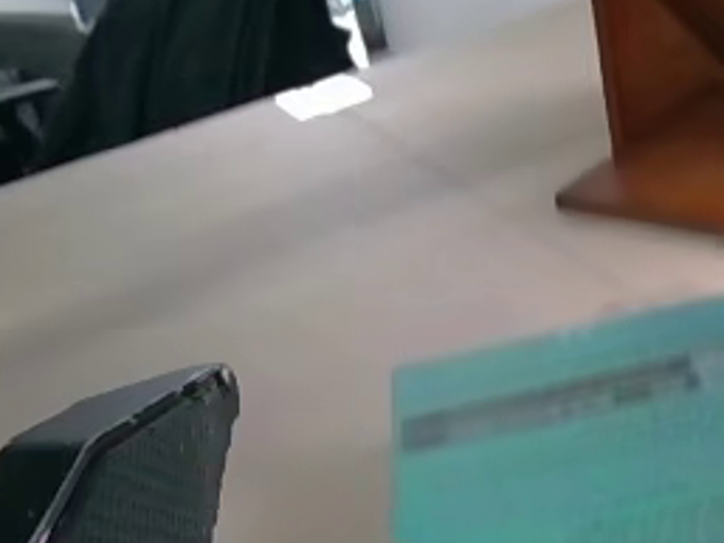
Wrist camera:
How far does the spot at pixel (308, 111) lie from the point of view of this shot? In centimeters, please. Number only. 84.9
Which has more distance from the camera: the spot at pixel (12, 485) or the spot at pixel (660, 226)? spot at pixel (660, 226)
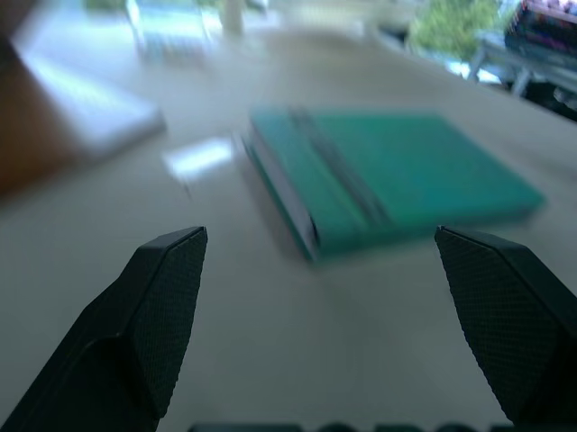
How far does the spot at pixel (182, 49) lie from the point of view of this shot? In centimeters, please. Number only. 46.3
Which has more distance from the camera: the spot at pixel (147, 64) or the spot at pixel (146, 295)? spot at pixel (147, 64)
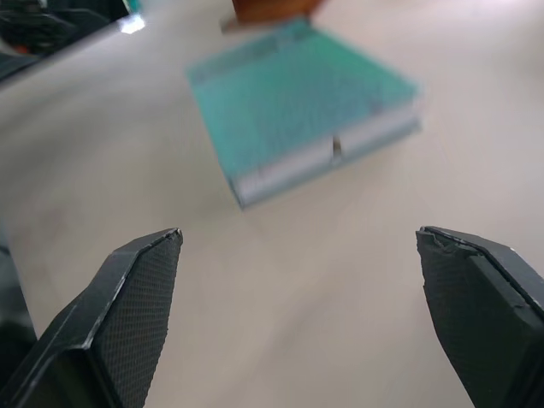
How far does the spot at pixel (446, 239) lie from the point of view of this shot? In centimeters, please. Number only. 8.5
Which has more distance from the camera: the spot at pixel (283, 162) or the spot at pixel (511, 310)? spot at pixel (283, 162)
